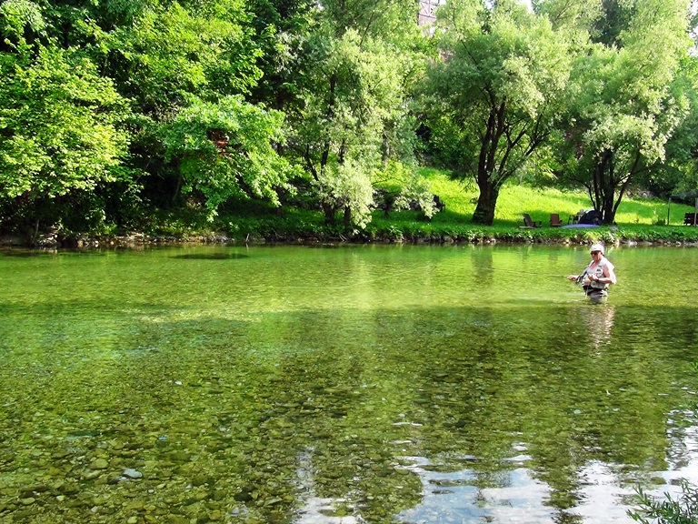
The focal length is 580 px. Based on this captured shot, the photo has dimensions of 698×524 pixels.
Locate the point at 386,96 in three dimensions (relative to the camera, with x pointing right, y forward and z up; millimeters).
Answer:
(2189, 33558, 9512)

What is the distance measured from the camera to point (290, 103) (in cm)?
3776

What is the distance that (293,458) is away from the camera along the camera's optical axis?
16.2 ft

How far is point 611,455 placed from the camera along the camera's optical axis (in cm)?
496

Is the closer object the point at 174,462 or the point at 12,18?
the point at 174,462

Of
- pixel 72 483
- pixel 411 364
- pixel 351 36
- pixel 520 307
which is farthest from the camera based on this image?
pixel 351 36

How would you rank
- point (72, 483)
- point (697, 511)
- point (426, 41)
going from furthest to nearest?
point (426, 41) → point (72, 483) → point (697, 511)

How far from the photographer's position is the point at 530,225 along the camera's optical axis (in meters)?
40.0

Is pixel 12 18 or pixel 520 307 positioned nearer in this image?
pixel 520 307

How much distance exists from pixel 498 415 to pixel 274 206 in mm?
32752

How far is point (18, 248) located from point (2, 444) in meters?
23.0

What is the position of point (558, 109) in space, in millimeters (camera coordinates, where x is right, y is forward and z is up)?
(13856, 37932, 10067)

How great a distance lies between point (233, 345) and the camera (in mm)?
9027

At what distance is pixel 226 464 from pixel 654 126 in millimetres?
39825

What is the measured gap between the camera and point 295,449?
16.8 feet

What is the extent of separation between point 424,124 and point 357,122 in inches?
518

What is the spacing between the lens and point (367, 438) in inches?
212

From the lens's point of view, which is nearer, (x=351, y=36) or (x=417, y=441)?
(x=417, y=441)

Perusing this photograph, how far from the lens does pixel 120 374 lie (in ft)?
24.5

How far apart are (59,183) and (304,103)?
1577 centimetres

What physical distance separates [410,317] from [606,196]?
115ft

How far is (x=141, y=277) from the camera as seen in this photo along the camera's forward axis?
55.6 ft

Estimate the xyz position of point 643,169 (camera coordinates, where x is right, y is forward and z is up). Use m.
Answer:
(20.91, 40.37, 6.54)
